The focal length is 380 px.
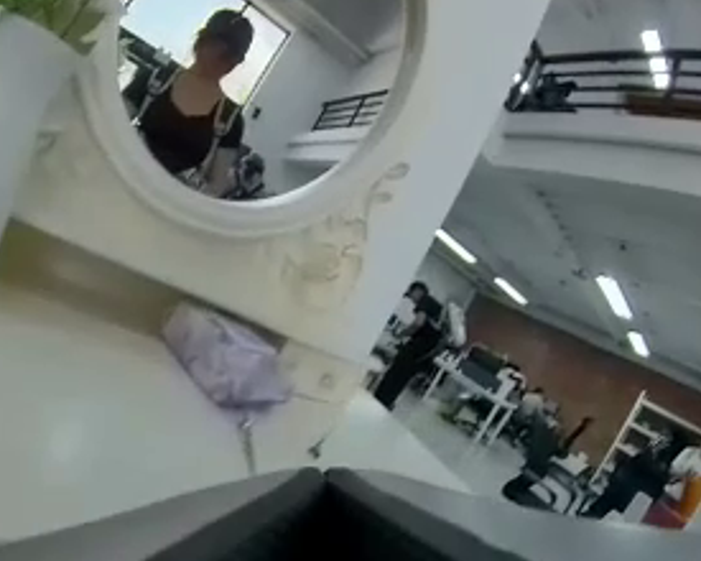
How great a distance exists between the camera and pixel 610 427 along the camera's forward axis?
14.744 feet

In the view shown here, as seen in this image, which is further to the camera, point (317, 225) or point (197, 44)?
point (317, 225)

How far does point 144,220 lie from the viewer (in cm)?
47.2

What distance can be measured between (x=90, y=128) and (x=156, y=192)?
11.8 cm

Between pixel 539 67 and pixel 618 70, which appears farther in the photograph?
pixel 539 67

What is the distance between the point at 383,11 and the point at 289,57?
20.0 centimetres

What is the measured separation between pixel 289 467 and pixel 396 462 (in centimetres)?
20.6

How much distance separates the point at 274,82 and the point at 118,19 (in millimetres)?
246

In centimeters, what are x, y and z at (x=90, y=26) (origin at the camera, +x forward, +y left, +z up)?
(25.3, 22.3, 22.1)

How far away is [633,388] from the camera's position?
4488 millimetres

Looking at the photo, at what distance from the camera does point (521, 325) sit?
560.0 cm

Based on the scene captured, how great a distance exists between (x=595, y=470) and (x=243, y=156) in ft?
19.037

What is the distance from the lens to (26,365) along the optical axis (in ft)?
0.822

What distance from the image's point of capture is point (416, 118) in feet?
2.163

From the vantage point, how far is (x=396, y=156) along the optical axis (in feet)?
2.160

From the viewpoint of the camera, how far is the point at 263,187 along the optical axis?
1.862ft

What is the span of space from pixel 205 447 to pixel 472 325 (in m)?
5.862

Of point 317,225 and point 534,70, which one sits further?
point 534,70

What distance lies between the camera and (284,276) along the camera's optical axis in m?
0.614

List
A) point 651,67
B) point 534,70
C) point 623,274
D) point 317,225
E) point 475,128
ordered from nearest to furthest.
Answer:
point 317,225 < point 475,128 < point 651,67 < point 534,70 < point 623,274

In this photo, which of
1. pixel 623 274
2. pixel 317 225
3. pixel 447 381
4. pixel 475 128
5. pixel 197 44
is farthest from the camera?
pixel 447 381

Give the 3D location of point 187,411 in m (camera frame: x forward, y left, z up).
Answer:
(0.346, 0.157, -0.129)

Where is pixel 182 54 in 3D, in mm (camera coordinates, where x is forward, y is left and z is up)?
(459, 232, 317)
